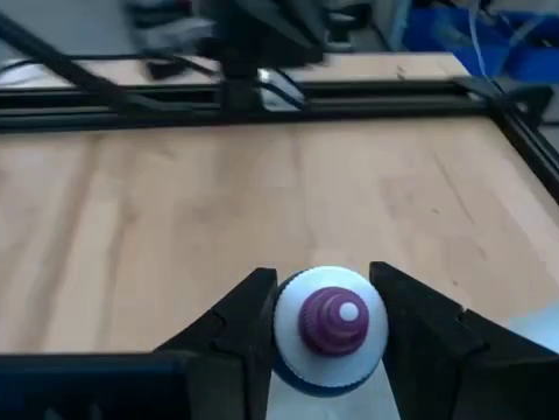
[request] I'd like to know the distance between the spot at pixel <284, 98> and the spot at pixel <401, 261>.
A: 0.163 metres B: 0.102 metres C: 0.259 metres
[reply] C
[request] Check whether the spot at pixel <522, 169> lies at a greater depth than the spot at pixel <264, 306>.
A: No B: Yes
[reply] B
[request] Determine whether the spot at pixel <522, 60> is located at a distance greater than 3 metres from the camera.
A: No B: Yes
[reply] A
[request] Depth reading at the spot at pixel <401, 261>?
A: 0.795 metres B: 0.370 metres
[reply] B
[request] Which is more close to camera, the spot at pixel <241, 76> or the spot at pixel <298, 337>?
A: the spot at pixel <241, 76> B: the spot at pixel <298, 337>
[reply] B
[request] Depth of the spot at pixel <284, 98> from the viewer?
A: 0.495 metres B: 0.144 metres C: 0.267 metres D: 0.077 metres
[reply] A
